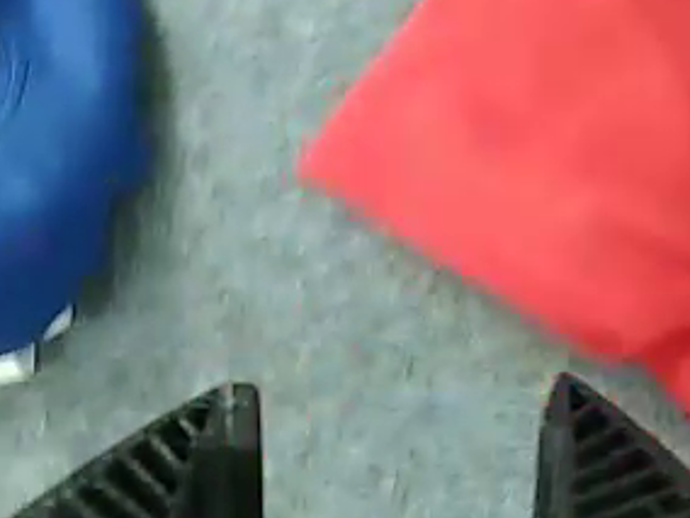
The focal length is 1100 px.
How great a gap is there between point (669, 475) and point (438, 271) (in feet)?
0.633

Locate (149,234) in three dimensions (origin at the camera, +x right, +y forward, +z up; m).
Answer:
(-0.056, 0.317, 0.007)

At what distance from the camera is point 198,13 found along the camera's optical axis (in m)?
0.326

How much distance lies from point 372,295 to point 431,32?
75 millimetres

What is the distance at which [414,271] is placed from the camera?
0.995ft

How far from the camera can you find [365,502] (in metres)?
0.295

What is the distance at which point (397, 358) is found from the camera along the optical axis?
0.299 metres

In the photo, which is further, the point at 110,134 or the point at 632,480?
the point at 110,134

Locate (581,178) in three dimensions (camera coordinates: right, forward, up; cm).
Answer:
(6.1, 28.7, 2.1)

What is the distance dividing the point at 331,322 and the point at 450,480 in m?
0.052

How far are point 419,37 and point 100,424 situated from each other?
0.459ft

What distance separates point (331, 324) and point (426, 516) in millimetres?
56

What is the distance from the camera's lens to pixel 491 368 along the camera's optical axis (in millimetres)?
295

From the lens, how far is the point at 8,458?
314 millimetres

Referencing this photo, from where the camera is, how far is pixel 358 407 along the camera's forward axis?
29.9 centimetres

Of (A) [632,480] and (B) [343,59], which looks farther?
(B) [343,59]

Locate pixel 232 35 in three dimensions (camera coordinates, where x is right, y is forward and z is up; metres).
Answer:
(-0.033, 0.322, 0.066)

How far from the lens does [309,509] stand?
0.297 meters

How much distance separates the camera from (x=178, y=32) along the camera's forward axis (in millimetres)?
326

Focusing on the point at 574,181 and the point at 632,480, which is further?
the point at 574,181
